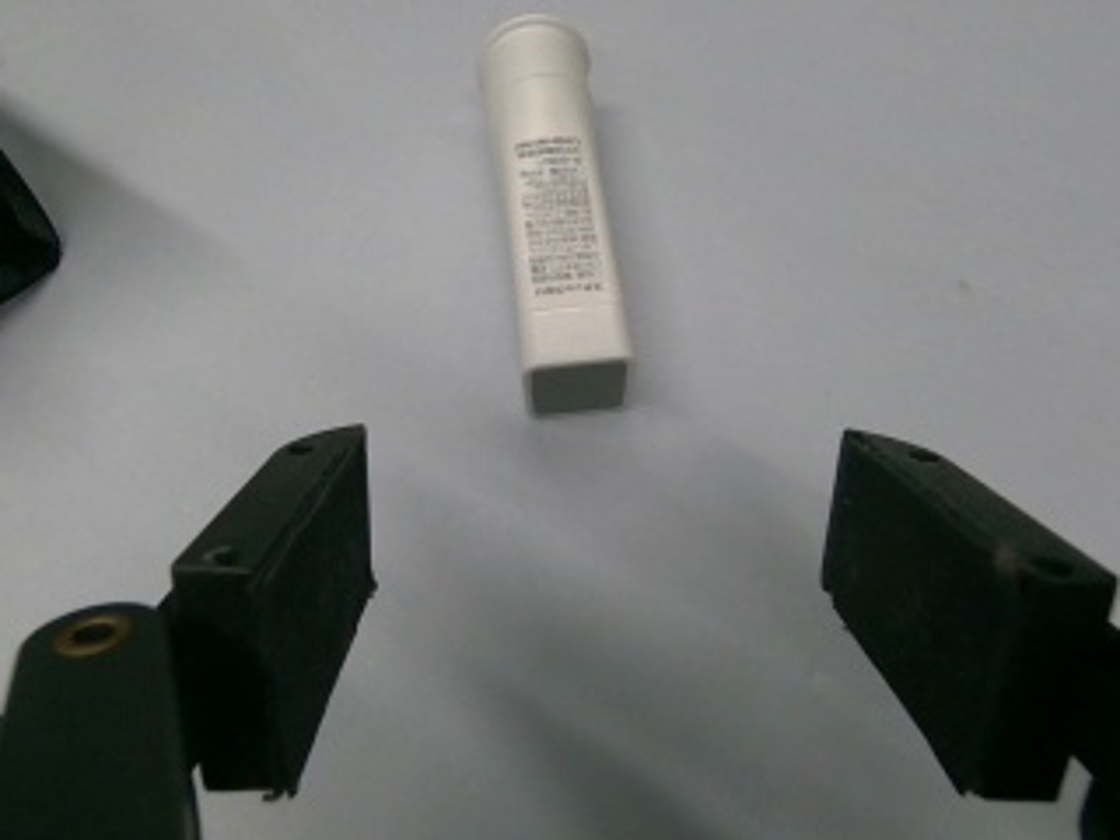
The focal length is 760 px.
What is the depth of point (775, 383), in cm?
14.8
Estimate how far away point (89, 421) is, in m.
0.153
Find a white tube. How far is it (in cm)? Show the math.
Location: (565, 211)
Endpoints: (508, 220), (602, 207)
Size in the image = √((602 − 508)² + (220 − 207)²) = 95 px
Real size ≈ 1.8 cm
Distance = focal length × real size ÷ size in the image = 760 × 1.8 ÷ 95 = 14.4 cm
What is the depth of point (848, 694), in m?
0.121
